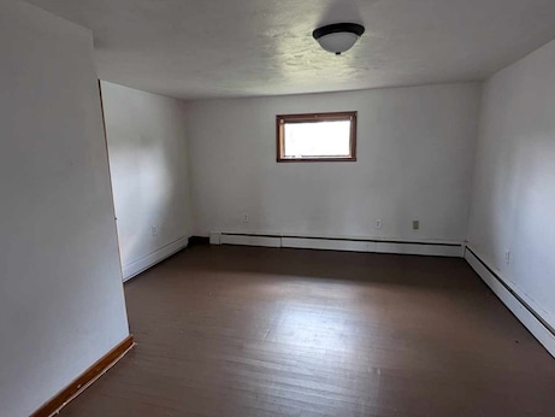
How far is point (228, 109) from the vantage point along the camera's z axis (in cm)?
467

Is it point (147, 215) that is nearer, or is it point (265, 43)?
point (265, 43)

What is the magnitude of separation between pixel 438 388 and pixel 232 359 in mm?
1284

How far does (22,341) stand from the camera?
1664 millimetres

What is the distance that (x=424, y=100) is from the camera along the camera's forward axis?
4064mm

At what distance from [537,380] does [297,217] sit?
3.12 meters

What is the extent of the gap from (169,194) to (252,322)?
2436mm

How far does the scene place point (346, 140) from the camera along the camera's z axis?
4.43 m

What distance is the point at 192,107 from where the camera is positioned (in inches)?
189

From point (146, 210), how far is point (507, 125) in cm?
388

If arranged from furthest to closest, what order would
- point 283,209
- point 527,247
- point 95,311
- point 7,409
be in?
point 283,209 → point 527,247 → point 95,311 → point 7,409

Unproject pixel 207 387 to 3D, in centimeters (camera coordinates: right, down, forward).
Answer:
(-42, 108, 203)

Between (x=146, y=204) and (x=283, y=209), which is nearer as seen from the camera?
(x=146, y=204)

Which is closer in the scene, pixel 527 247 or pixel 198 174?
pixel 527 247

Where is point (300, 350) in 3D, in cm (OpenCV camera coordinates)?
(16, 100, 238)

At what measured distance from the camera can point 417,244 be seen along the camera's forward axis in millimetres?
4355

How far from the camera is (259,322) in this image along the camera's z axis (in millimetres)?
2766

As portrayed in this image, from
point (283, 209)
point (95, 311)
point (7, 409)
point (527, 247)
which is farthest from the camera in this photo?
point (283, 209)

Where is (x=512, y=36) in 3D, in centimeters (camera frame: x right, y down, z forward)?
(154, -113, 225)

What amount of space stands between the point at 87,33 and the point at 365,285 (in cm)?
310

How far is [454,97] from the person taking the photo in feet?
13.0

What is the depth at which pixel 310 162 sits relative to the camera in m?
4.55

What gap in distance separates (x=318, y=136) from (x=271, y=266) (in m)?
1.84
